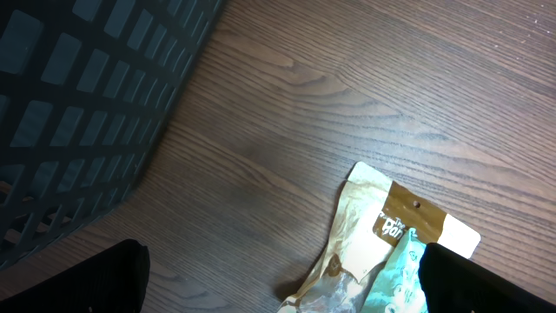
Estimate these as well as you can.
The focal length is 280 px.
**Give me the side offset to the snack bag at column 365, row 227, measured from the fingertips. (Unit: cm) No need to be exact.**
9 centimeters to the right.

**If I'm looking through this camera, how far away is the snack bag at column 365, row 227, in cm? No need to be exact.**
30 centimeters.

